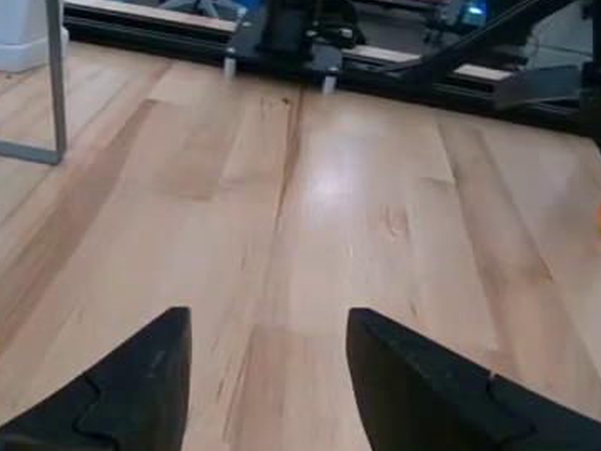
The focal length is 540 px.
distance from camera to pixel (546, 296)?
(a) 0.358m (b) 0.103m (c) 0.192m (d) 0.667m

a

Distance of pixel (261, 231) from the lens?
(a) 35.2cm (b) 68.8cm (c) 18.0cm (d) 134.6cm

a

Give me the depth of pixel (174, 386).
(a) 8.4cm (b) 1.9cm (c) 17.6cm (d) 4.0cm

a

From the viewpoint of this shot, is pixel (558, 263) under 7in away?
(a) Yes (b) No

b

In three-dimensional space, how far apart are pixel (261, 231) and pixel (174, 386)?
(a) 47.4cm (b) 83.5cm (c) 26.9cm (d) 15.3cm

c

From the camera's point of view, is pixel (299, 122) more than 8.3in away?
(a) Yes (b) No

a

